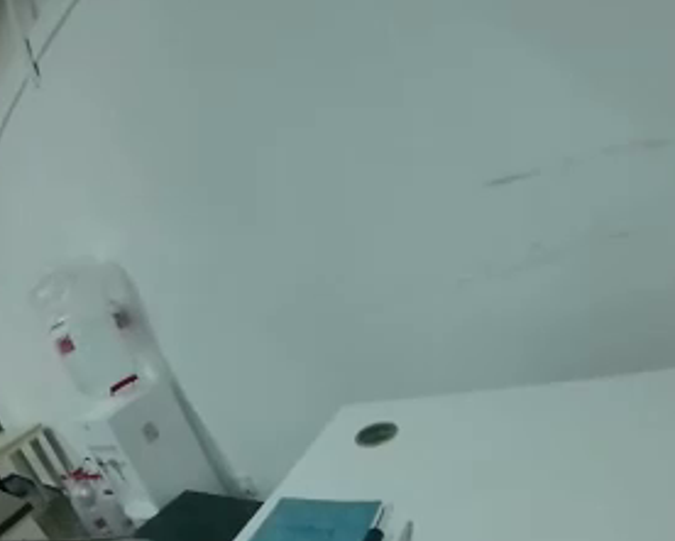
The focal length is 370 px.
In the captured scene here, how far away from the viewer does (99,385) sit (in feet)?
3.43

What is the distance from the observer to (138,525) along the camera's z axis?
1.03m

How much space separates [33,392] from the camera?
75.03 inches

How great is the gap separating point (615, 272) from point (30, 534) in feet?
4.84

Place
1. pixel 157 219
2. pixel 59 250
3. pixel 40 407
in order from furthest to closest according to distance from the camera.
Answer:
1. pixel 40 407
2. pixel 59 250
3. pixel 157 219

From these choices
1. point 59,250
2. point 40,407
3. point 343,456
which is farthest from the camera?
point 40,407

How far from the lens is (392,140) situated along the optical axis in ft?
2.46

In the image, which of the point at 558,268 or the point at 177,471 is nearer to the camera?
the point at 558,268

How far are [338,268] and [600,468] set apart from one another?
64.4 cm

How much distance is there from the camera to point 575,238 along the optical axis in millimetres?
635

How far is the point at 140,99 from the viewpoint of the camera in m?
0.99

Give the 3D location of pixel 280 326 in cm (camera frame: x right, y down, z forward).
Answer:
(-14.9, 14.2, 94.9)

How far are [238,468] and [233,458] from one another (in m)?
0.04

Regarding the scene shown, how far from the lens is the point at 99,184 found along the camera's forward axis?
3.747 feet

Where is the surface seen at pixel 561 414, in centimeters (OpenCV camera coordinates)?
(29.7, 17.2, 41.8)

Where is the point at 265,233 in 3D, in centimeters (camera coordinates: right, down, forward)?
(-17.4, -9.3, 91.5)

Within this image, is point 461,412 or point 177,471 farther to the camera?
point 177,471

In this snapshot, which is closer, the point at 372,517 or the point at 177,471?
the point at 372,517

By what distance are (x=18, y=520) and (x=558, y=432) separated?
1207 millimetres

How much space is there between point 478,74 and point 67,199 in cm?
137.4

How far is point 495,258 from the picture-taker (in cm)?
70.5

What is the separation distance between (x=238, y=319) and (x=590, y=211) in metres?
0.86

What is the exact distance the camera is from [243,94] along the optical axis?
0.86 m
